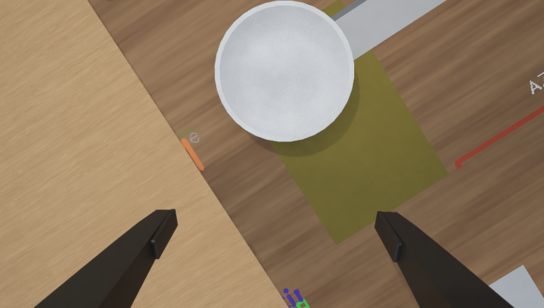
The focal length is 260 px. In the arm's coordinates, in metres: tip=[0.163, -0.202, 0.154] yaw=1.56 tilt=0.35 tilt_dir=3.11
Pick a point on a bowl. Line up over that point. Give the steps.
Bowl: pixel (284, 70)
Spot straight below the gripper: (275, 193)
Error right in the picture ≈ 0.006 m
Error up in the picture ≈ 0.084 m
Picture right, in the arm's axes = (cos(yaw), sin(yaw)) = (cos(1.56), sin(1.56)) = (0.011, 1.000)
Picture up, in the arm's axes = (-sin(yaw), cos(yaw)) = (-1.000, 0.011)
Move = error right × picture right + error up × picture up = 0.006 × (0.011, 1.000) + 0.084 × (-1.000, 0.011) = (-0.084, 0.007) m
New position = tip + move = (0.163, -0.202) + (-0.084, 0.007) = (0.079, -0.195) m
Distance to move = √((-0.084)² + 0.007²) = 0.084 m
Already lined up (within 0.02 m)? 0.084 ≥ 0.02, so no
